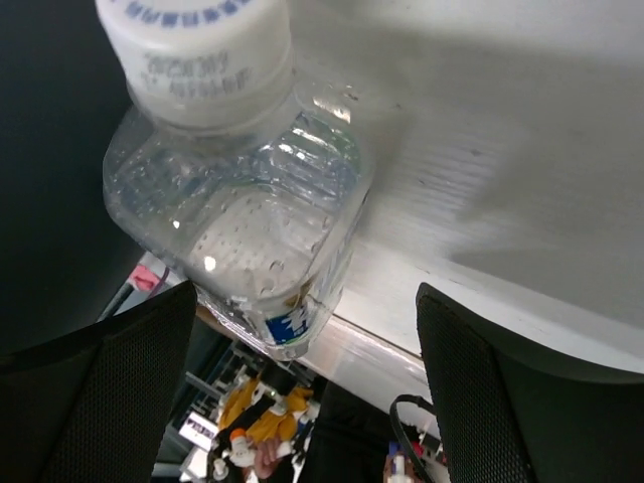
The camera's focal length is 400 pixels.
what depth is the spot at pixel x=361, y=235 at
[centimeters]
It's about 18.7 centimeters away.
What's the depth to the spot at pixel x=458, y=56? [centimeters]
Estimated at 8.4 centimeters.
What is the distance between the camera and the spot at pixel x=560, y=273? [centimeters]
Somewhere near 12.9 centimeters.
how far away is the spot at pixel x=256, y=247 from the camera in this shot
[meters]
It's about 0.098 meters away.
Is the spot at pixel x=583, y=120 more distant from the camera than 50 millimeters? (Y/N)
Y
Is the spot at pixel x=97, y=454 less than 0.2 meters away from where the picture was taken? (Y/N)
Y
